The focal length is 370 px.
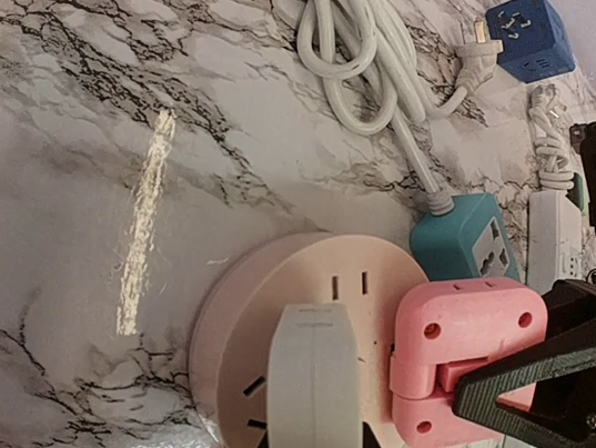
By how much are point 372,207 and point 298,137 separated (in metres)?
0.05

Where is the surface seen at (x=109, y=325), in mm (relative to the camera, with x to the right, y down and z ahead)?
(-62, 32, 110)

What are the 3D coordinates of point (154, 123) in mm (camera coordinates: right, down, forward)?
(-51, -36, 124)

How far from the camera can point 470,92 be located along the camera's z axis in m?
0.22

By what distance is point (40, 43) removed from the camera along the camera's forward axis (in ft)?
0.33

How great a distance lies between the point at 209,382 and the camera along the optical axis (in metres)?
0.10

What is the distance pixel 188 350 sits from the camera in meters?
0.12

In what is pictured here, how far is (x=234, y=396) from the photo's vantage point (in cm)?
9.9

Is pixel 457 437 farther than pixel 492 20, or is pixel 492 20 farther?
pixel 492 20

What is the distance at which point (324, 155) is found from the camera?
0.16 meters

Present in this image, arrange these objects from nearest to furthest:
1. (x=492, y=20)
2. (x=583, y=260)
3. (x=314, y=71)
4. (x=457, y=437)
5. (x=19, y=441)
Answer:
(x=19, y=441) < (x=457, y=437) < (x=314, y=71) < (x=492, y=20) < (x=583, y=260)

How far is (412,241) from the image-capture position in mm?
188

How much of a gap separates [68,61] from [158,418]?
12.9 cm

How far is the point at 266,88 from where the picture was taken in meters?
0.15

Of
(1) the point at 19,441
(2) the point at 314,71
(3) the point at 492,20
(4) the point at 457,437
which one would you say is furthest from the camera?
(3) the point at 492,20

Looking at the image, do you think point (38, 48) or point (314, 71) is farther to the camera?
point (314, 71)

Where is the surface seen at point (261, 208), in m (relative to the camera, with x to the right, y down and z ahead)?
(-0.014, -0.006, 0.144)

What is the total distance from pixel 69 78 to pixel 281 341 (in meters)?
0.11

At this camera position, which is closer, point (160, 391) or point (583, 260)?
point (160, 391)

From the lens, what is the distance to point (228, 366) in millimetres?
99

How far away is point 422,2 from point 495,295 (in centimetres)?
21.2

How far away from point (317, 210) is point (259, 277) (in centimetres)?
5.6

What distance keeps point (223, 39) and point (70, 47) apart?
6.1 cm
